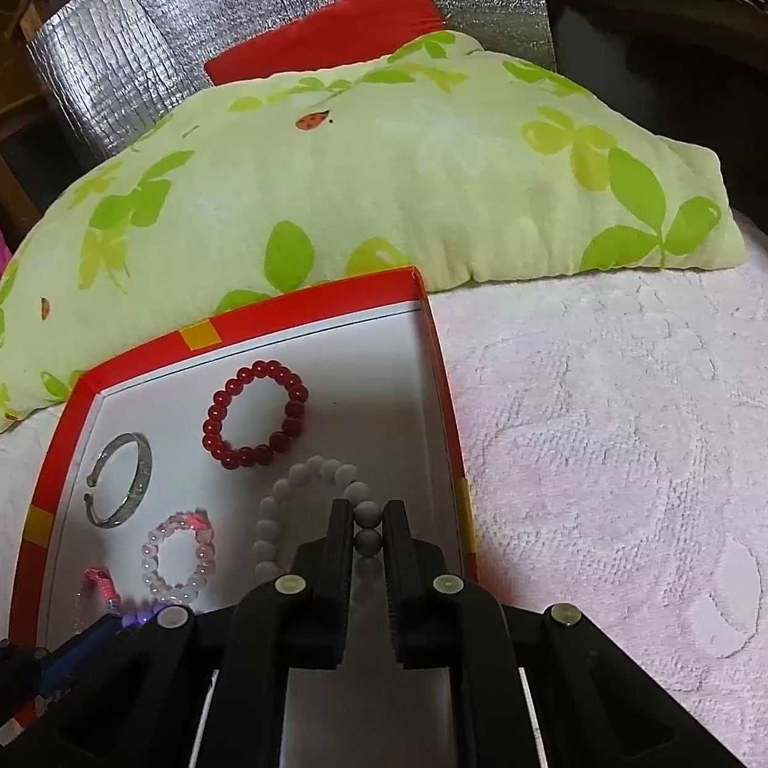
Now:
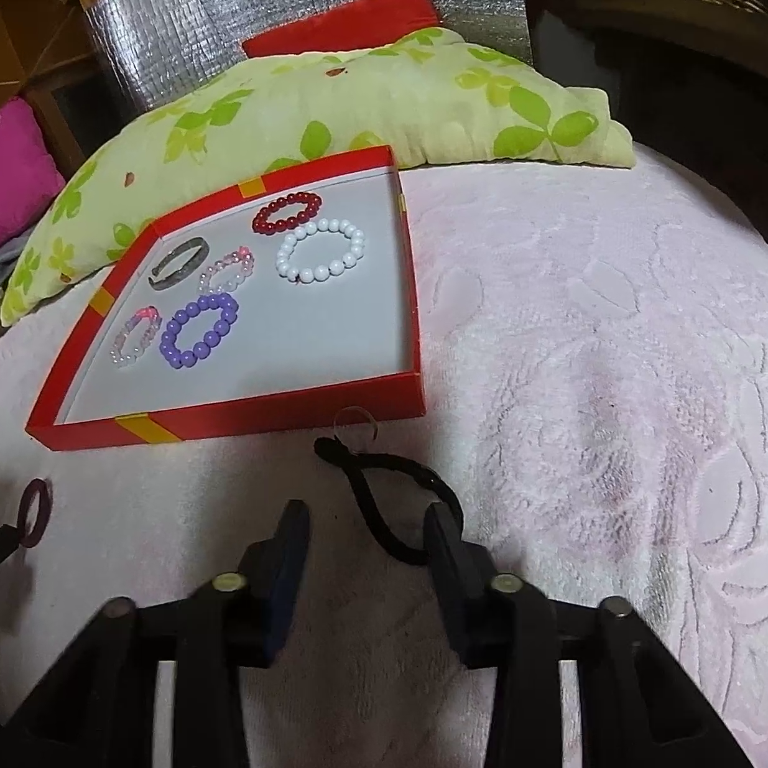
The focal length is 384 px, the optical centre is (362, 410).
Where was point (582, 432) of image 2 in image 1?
out of view
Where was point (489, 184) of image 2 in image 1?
[582, 343]
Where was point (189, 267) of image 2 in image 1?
[132, 497]
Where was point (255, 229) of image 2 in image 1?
[208, 448]
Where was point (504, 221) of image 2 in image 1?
[617, 462]
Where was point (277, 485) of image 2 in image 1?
out of view
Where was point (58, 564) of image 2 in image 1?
out of view
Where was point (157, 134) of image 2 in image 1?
[74, 232]
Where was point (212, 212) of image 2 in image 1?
[153, 367]
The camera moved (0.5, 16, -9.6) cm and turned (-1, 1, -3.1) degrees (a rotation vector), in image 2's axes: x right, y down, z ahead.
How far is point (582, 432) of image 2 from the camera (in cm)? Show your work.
Match in image 1: out of view, so can't triangulate
Depth: about 14.5 cm
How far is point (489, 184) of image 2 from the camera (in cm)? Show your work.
Match in image 1: (582, 343)
Lens distortion: too large to triangulate
Depth: about 27.1 cm
